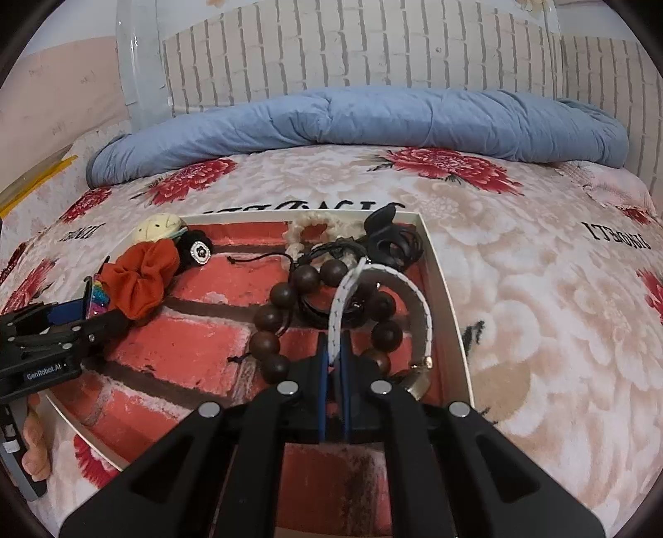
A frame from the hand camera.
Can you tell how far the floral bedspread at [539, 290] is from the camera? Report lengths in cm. That's 16.6cm.
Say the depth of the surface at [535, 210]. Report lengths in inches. Roughly 11.0in.
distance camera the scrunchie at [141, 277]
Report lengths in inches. 6.3in.
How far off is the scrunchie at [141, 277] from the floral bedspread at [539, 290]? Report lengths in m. 0.329m
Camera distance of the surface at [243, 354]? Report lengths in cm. About 15.3cm from the camera.
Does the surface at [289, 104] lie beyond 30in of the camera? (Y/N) N
